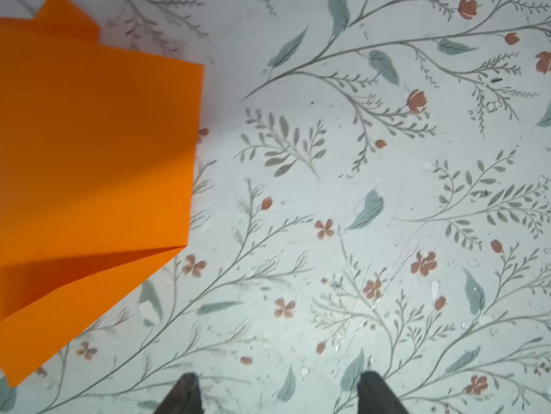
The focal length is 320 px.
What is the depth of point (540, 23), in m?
0.183
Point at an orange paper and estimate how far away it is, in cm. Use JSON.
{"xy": [75, 116], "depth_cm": 13.7}
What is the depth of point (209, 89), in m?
0.180
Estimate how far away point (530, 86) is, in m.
0.189
